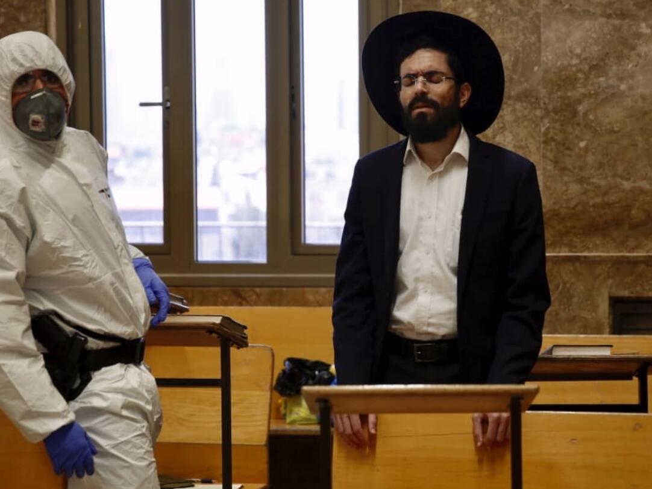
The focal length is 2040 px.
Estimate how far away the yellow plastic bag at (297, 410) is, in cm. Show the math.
Edge pixels: (282, 415), (316, 415)
Physical size ~ 13.8 cm
Size in the image = 316 - 282 = 34 px
Distance = focal length * physical size / size in the image = 2040 * 13.8 / 34 = 828.0 cm
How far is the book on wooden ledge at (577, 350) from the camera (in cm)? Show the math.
Edge pixels: (543, 351), (611, 351)
Physical size ~ 21.4 cm
Size in the image = 611 - 543 = 68 px
Distance = focal length * physical size / size in the image = 2040 * 21.4 / 68 = 642.0 cm
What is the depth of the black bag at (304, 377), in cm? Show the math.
Edge pixels: (274, 389), (333, 369)
Physical size ~ 25.2 cm
Size in the image = sqrt((333 - 274)**2 + (389 - 369)**2) = 62 px
Distance = focal length * physical size / size in the image = 2040 * 25.2 / 62 = 829.2 cm
